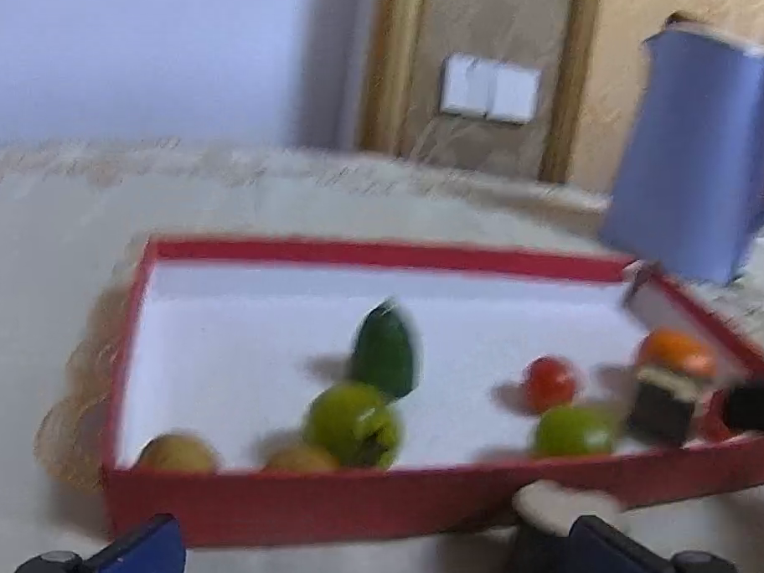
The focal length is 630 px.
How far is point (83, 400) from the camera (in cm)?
23.3
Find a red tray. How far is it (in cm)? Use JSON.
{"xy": [312, 511], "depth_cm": 17.6}
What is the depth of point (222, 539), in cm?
17.7
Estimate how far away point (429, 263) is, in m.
0.35
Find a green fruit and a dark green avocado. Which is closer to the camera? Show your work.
Green fruit: pixel (355, 425), depth ≈ 19.7 cm
Dark green avocado: pixel (387, 349), depth ≈ 25.4 cm
Compare the depths: 19.7 < 25.4
Closer: green fruit
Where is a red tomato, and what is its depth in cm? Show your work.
Location: (550, 381)
Opposite edges: (523, 391), (575, 373)
Size in the image = √((575 - 523)² + (391 - 373)²) = 55 px
Physical size ≈ 2.4 cm
Depth = focal length × physical size / size in the image = 630 × 2.4 / 55 = 27.5 cm
